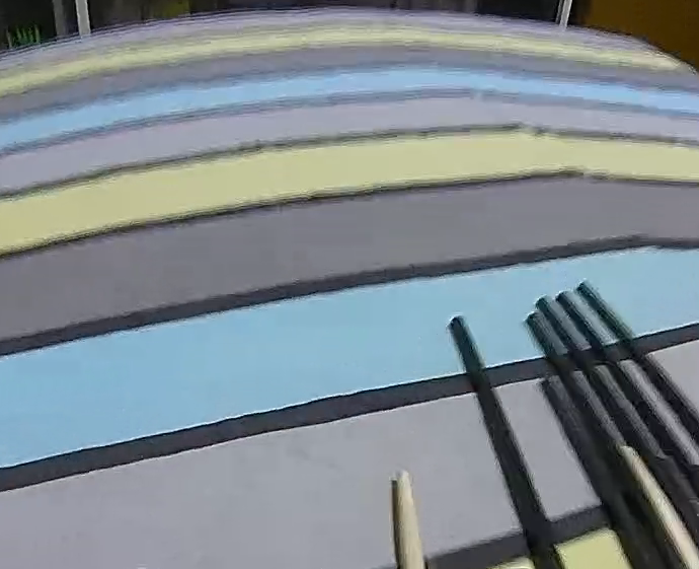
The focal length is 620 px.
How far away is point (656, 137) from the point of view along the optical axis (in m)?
0.35

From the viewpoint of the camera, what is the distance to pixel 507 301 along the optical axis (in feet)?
0.67

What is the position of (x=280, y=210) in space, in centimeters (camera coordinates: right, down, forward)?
(-2.6, -2.9, 23.9)

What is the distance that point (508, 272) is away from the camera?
0.22 metres

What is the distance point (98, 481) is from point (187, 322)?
61mm

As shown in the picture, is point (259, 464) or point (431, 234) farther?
point (431, 234)

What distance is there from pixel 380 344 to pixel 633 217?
15.0 centimetres

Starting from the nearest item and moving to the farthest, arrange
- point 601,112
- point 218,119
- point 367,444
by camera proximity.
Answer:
1. point 367,444
2. point 218,119
3. point 601,112

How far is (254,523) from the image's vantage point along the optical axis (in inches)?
5.34

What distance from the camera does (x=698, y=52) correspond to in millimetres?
1567

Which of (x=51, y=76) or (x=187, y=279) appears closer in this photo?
(x=187, y=279)

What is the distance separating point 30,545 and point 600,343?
17.7 cm

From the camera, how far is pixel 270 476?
147mm

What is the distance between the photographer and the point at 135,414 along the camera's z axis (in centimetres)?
15.8

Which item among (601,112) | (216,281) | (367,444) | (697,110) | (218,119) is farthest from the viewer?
(697,110)

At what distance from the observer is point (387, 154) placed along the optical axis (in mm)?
283

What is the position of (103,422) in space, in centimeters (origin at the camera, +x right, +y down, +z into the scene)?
(-6.6, 3.5, 15.5)

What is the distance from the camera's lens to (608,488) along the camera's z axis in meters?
0.15

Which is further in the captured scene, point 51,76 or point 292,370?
point 51,76

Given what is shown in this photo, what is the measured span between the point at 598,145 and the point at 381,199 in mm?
151

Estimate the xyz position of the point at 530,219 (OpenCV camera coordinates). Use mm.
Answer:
(73, -28, 248)

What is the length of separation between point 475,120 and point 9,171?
23.7 cm

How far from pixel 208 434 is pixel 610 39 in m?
0.60
